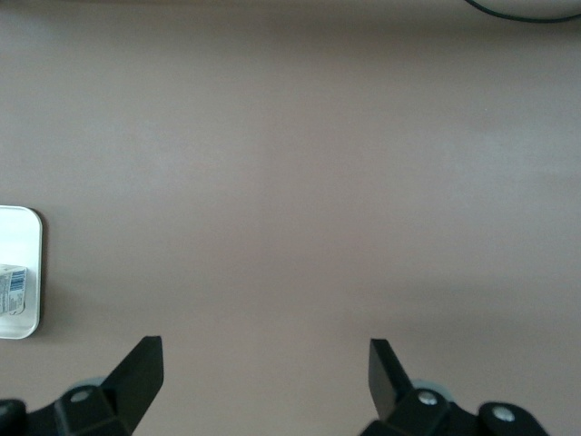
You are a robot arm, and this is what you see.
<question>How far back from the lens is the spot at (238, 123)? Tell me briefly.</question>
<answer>Looks like 0.563m.</answer>
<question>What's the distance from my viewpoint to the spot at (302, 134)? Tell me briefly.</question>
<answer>I'd estimate 0.563m.</answer>
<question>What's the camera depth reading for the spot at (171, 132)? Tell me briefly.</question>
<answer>Approximately 0.566m.</answer>
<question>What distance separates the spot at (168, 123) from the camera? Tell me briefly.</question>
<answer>Roughly 0.565m from the viewpoint.</answer>
